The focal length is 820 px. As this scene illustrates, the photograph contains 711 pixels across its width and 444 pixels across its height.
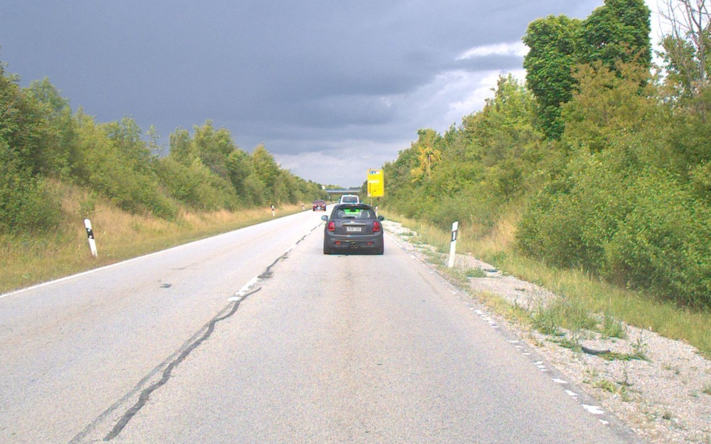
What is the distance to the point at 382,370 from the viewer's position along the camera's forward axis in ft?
24.2

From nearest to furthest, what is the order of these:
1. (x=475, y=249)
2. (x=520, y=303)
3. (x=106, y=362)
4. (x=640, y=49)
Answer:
(x=106, y=362), (x=520, y=303), (x=475, y=249), (x=640, y=49)

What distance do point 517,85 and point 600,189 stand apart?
31.4 meters

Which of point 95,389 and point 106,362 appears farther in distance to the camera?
point 106,362

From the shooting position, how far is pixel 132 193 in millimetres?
39448

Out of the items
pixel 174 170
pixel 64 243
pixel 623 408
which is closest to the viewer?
pixel 623 408

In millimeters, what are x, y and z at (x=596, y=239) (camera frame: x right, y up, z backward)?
(4960, -338, -16817)

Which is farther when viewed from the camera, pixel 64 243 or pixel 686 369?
pixel 64 243

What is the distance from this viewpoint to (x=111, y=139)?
47470 millimetres

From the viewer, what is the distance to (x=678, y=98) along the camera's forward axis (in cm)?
2114

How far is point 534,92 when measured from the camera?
40685 millimetres

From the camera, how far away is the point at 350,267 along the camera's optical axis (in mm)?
18718

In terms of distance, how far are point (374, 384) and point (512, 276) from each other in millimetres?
12153

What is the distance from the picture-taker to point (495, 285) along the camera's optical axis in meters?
15.8

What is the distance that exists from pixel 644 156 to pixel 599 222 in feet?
9.10

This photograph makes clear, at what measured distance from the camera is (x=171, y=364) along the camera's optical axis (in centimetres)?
766

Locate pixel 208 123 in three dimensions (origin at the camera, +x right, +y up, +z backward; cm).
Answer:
(-1349, 866, -7526)

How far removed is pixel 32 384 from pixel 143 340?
2.09m

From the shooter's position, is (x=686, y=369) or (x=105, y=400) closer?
(x=105, y=400)

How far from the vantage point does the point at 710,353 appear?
360 inches

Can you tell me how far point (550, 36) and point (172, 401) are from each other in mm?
36617

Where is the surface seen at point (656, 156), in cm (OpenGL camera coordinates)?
(674, 139, -1821)

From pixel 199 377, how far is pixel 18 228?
18912mm
